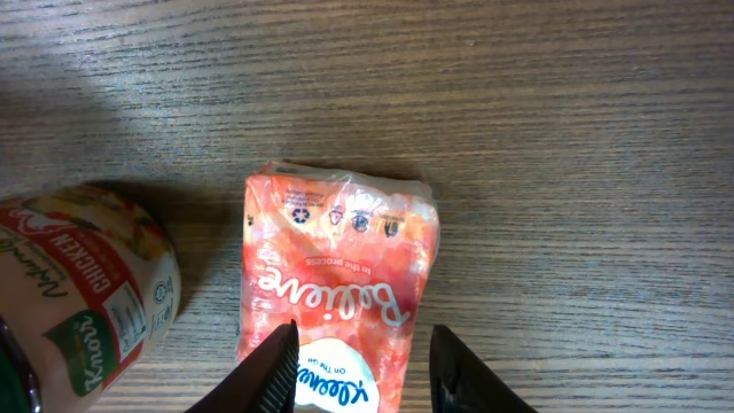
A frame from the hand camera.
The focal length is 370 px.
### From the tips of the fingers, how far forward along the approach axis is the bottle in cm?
0.7 cm

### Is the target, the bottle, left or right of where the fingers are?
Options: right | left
left

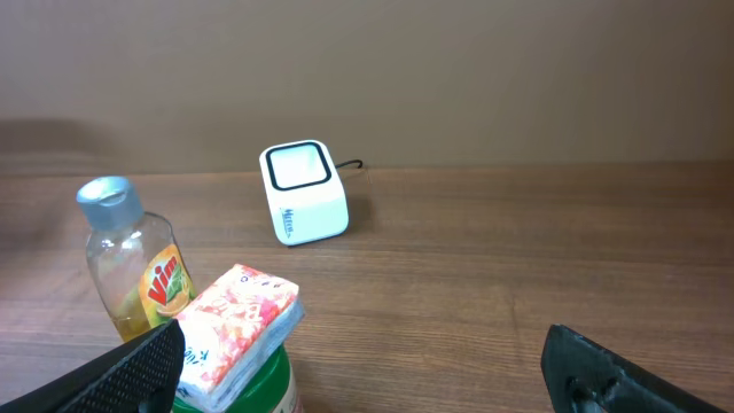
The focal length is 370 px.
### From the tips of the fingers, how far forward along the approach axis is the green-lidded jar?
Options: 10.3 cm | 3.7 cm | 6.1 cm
6.1 cm

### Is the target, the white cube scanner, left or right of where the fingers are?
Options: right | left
left

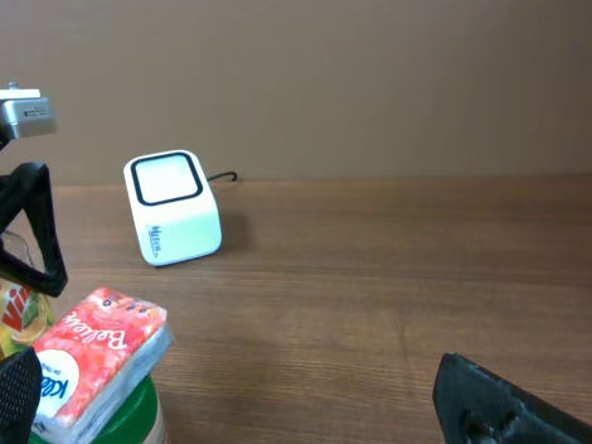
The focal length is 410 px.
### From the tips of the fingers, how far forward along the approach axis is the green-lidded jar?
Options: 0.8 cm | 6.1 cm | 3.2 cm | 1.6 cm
6.1 cm

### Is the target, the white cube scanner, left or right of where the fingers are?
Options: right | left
left

